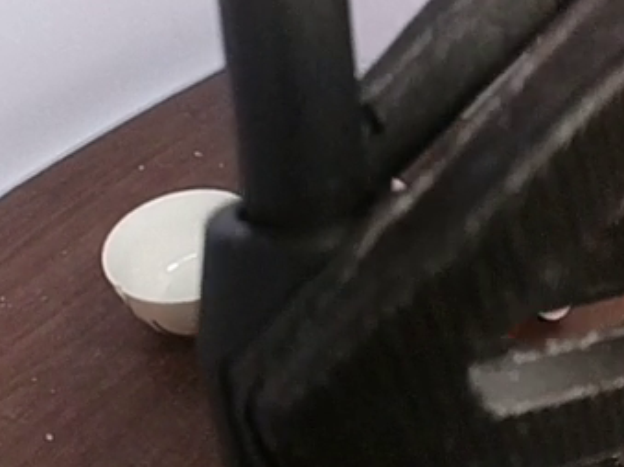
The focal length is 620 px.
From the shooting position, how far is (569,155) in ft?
0.133

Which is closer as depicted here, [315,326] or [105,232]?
[315,326]

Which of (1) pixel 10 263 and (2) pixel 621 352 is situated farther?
(1) pixel 10 263

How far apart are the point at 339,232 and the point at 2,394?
425 mm

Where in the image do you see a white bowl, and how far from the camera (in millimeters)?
[172,256], 457 millimeters

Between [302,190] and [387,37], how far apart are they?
2.446ft

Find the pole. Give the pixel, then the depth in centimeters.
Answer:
(282, 11), 4.6 centimeters

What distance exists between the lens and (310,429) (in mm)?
51

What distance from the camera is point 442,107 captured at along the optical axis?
0.070 m

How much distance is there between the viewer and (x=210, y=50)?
0.795 m

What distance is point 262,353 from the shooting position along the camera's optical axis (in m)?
0.053

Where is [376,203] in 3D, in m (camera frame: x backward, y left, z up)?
(-0.052, -0.005, 0.003)

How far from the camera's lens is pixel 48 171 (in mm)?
621

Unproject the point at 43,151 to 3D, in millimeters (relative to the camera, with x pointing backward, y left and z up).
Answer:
(-641, 298, 92)

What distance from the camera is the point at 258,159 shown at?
5.1cm

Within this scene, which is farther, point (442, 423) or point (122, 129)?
point (122, 129)

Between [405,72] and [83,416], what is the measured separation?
0.376m

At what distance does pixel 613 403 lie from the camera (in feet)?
0.160

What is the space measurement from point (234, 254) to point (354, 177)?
0.012 m
